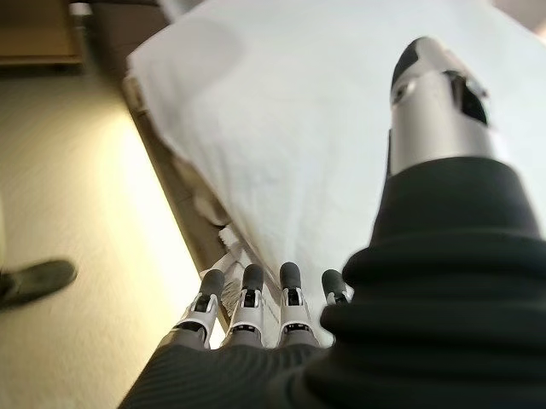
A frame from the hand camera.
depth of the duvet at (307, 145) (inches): 10.0
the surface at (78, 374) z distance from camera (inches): 16.0
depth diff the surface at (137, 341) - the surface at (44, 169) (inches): -3.7
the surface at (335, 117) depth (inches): 10.2
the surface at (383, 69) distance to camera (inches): 11.0
